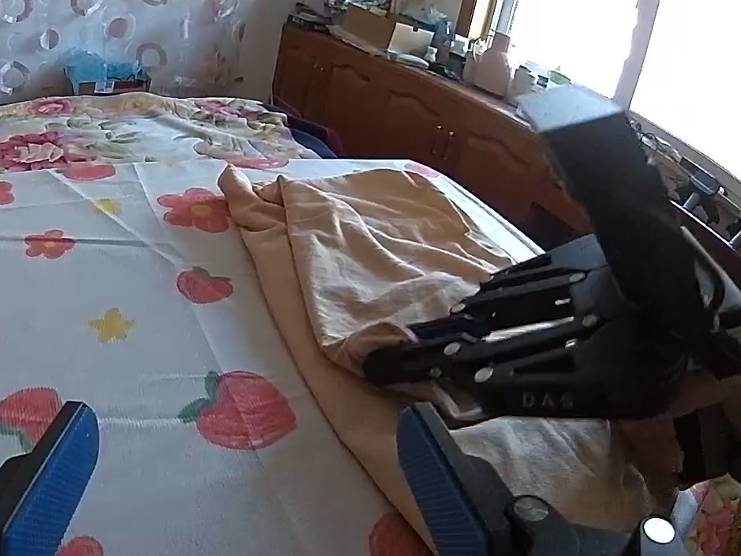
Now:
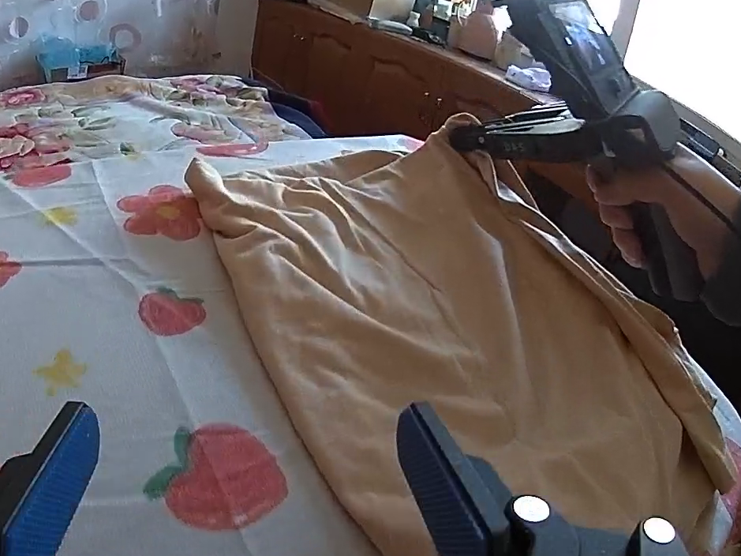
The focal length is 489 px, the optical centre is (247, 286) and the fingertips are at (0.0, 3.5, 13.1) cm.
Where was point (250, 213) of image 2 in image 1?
[275, 213]
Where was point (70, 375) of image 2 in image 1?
[119, 328]
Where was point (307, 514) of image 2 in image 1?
[313, 443]
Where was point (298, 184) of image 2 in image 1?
[316, 194]
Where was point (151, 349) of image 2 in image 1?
[187, 313]
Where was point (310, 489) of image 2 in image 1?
[316, 423]
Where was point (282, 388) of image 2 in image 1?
[297, 350]
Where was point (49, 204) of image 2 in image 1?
[97, 195]
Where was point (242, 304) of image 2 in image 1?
[264, 283]
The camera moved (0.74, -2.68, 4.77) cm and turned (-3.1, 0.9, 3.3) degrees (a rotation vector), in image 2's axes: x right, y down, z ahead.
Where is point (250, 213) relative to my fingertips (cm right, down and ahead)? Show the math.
Same point in image 1: (275, 213)
Lens distortion: small
Without the rotation = (275, 213) rotated by (3.1, -0.9, -3.3) degrees = (262, 184)
Shift in y = 184 - 213 = -29 px
Pixels from centre = 184 - 286 = -102 px
Depth = (focal length * move down - pixels from centre * move ahead) / shift = (489 * (-2.68) - (-102) * 4.77) / (-29) = (-1310.52 - (-486.54)) / (-29) = -823.98 / (-29) = 28.4 cm
Right of the camera = (x - centre x) * depth / focal length = (250 - 247) * 28.4 / 489 = 0.2 cm
Down from the camera = (y - centre y) * depth / focal length = (213 - 286) * 28.4 / 489 = -4.2 cm
From the fingertips = (right, down, depth) - fingertips = (0.2, -4.2, 28.4) - (0.0, 3.5, 13.1) = (0.2, -7.7, 15.3) cm
Between the fingers? no
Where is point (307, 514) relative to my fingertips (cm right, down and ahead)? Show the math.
Same point in image 1: (313, 443)
Lens distortion: too large to triangulate
Depth by eye ≈ 16.6 cm
Right of the camera ≈ 2.2 cm
Down from the camera ≈ 8.4 cm
From the fingertips = (right, down, depth) - fingertips = (2.2, 8.4, 16.6) - (0.0, 3.5, 13.1) = (2.2, 4.9, 3.5) cm
Between the fingers? no
